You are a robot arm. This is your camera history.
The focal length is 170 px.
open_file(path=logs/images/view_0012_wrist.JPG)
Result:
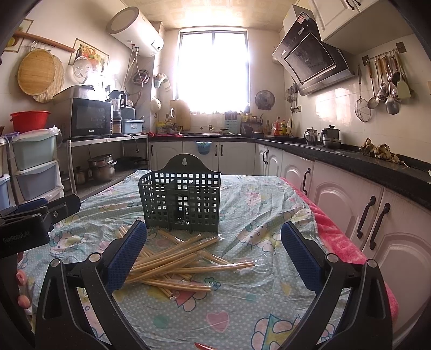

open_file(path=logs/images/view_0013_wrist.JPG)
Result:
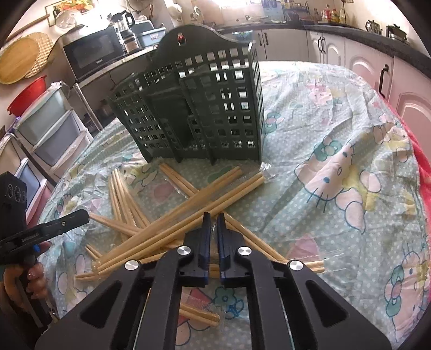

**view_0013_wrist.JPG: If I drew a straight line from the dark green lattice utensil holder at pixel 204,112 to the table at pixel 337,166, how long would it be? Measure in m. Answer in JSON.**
{"value_m": 0.148}

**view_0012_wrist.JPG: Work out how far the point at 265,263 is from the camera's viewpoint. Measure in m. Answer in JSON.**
{"value_m": 0.243}

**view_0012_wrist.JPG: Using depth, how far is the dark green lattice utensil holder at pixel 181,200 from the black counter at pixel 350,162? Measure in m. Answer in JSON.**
{"value_m": 0.467}

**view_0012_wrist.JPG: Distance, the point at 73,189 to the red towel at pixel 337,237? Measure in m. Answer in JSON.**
{"value_m": 1.220}

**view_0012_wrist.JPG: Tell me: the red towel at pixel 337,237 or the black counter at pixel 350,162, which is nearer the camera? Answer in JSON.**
{"value": "red towel"}

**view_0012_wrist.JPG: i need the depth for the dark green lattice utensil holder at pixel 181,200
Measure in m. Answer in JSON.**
{"value_m": 0.338}

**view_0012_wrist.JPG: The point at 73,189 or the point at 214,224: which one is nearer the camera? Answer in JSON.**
{"value": "point at 214,224"}

